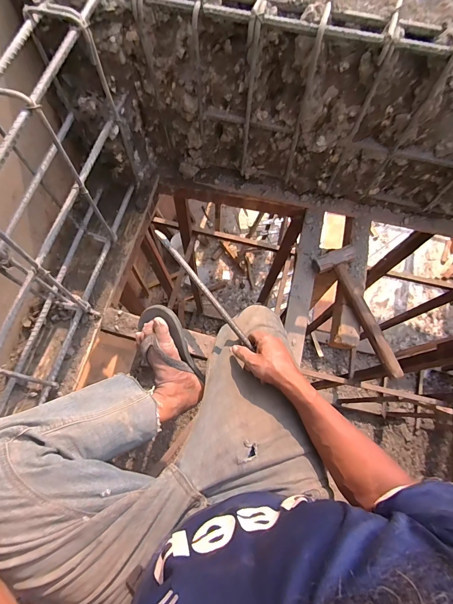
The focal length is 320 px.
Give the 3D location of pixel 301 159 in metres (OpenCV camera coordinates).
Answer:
(0.169, -0.322, 0.713)

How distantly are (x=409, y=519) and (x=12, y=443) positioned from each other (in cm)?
44.5

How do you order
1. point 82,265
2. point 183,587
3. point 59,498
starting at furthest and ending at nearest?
point 82,265, point 59,498, point 183,587

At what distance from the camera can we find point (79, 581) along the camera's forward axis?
39.5 cm

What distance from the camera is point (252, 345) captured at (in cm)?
59.1

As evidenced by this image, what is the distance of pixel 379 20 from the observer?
1.614 ft

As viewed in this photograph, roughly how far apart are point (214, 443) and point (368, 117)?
0.65m

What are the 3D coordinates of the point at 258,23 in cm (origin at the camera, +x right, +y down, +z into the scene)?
(5.0, -43.1, 48.8)

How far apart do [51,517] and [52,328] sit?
1.301 ft

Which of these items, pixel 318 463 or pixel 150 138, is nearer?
pixel 318 463

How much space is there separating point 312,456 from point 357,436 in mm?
87

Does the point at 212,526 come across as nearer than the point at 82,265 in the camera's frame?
Yes

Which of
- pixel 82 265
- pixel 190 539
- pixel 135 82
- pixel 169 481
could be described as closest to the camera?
pixel 190 539

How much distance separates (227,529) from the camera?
1.156 feet

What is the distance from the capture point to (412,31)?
492 mm

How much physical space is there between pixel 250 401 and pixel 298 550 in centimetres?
29.9

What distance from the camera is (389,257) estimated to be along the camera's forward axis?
1704 millimetres

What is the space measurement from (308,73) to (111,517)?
2.450 feet

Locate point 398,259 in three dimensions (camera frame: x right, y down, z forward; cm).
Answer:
(91.2, -22.7, 167.8)

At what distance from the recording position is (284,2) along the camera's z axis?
50.0 centimetres

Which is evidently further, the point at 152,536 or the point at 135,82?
the point at 135,82

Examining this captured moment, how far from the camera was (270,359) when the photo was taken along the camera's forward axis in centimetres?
52.3

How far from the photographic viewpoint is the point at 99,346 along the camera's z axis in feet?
5.53
